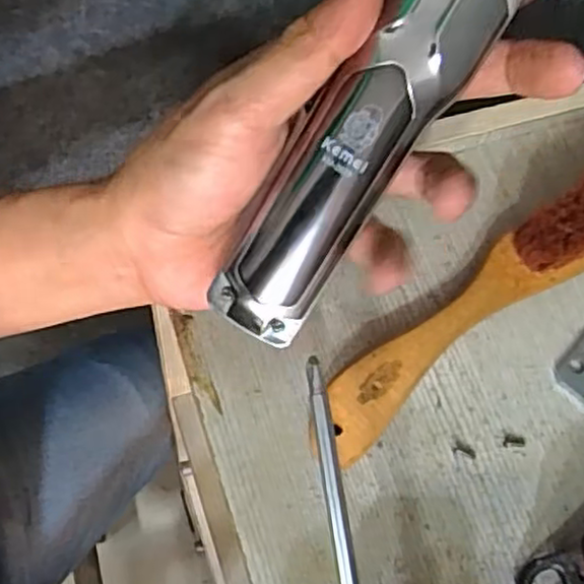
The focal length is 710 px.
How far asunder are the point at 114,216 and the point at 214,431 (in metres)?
0.096

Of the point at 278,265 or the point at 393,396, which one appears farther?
the point at 393,396

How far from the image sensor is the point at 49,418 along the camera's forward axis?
0.600 metres

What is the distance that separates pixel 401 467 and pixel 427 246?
10.4 centimetres

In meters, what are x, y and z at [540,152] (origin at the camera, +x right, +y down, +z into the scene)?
(0.119, -0.065, 0.364)

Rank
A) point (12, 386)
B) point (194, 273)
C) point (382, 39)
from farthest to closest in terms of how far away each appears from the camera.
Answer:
point (12, 386) → point (194, 273) → point (382, 39)

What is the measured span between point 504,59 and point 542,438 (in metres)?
0.150

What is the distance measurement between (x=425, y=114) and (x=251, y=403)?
13.0 cm

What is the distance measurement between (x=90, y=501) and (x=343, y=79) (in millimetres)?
485

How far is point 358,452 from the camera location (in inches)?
10.96

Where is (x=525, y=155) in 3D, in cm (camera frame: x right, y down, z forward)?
(11.1, -6.4, 36.3)

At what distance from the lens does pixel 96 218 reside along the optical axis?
0.267m

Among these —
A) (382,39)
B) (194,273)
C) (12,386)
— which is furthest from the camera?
(12,386)

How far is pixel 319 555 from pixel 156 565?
912 mm

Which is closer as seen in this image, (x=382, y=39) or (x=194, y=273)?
(x=382, y=39)

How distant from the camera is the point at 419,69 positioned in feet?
0.789

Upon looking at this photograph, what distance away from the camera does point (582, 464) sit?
29.8cm

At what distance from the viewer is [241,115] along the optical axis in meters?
0.234

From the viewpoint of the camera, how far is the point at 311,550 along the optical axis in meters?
0.271

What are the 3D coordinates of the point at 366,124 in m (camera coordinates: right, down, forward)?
(0.023, -0.053, 0.240)

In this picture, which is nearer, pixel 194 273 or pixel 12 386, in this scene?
pixel 194 273

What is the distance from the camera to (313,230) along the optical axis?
251 mm

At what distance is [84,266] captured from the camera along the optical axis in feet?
0.912
